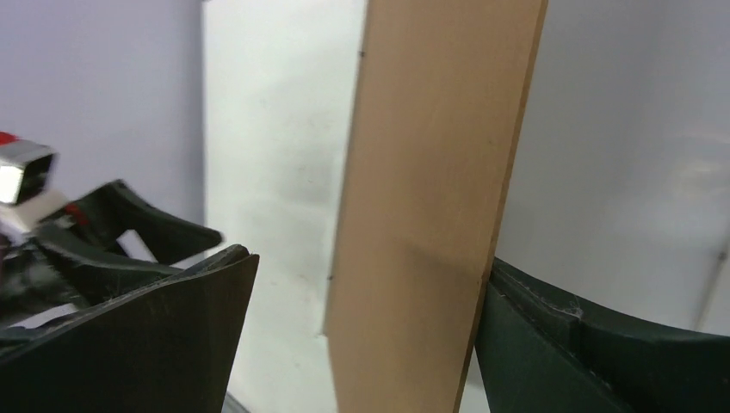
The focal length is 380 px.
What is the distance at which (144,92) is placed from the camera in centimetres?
64.5

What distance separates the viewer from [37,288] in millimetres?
275

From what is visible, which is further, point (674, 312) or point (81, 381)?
point (674, 312)

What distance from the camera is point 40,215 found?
0.278 metres

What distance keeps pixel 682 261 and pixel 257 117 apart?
521mm

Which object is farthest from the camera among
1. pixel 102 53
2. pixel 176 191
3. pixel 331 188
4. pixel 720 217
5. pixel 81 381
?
pixel 176 191

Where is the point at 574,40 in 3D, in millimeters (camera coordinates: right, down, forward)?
(155, -121, 269)

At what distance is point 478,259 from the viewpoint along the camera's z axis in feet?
0.404

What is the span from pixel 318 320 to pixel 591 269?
13.18 inches

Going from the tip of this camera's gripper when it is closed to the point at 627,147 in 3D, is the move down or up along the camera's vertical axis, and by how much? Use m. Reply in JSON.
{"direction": "up", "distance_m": 0.058}

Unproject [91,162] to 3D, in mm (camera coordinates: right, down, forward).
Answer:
(-443, -72, 605)

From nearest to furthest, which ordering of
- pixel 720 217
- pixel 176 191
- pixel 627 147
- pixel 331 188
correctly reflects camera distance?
pixel 720 217 → pixel 627 147 → pixel 331 188 → pixel 176 191

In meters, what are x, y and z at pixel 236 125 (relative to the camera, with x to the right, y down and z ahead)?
(-0.207, -0.133, 0.614)

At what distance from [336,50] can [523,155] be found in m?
0.259

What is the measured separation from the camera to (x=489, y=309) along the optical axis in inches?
4.47

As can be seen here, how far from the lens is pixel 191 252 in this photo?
1.159 ft

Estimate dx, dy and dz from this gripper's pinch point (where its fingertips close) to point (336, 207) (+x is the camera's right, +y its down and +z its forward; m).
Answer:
(-0.029, -0.016, 0.307)

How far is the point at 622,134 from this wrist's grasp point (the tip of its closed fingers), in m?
0.220

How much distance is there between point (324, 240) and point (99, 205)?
0.241 m

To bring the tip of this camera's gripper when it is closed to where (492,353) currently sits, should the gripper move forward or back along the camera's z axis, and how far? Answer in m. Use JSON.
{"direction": "back", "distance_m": 0.037}

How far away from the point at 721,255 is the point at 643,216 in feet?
0.145

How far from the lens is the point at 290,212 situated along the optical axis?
0.523m

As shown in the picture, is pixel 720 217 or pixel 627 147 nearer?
pixel 720 217

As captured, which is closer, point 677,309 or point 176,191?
point 677,309

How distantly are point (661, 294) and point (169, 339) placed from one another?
0.291 metres

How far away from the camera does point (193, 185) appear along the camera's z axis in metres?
0.729

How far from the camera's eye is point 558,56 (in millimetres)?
277
